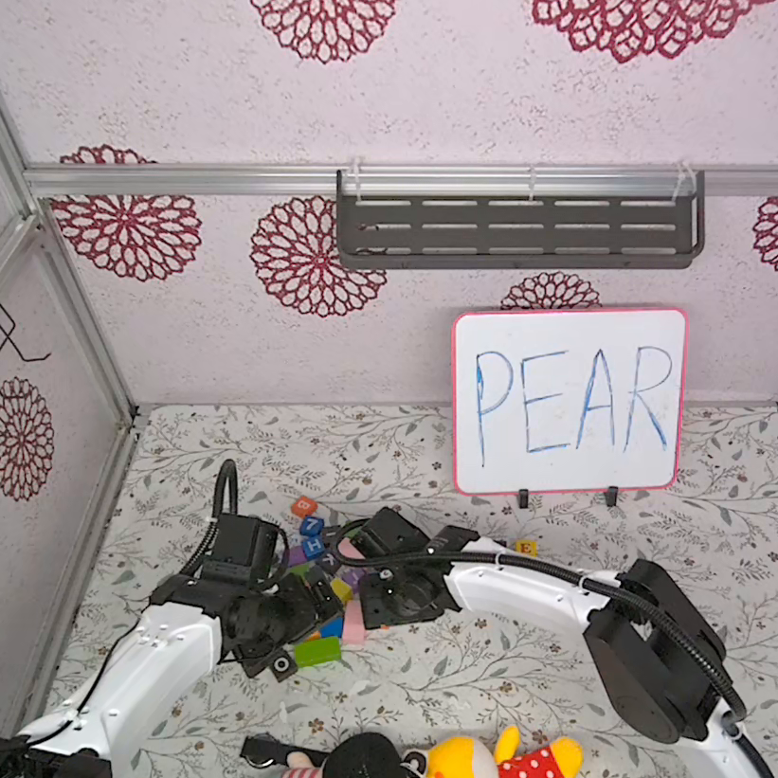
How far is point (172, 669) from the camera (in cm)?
54.7
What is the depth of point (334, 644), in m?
0.962
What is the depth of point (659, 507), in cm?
110.5
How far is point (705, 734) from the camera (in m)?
0.589
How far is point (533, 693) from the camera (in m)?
0.912
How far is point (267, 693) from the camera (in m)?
0.914
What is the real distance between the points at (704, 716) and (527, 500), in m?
0.531
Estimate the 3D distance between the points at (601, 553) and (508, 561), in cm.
43.3
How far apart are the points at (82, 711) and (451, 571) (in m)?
0.343
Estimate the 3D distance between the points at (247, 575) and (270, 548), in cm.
5.0
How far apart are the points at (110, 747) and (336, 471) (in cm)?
71.9
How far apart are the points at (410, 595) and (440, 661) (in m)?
0.238
